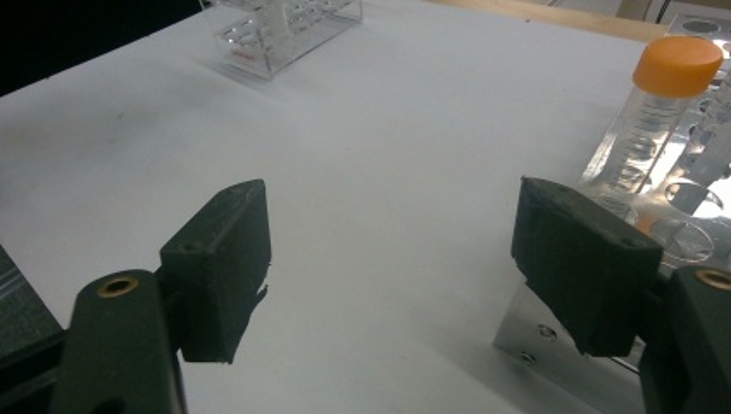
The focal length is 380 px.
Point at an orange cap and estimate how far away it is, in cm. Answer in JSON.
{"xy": [681, 59], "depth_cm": 11.4}
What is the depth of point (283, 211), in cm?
25.9
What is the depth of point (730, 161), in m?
0.148
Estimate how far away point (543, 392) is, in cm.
17.0
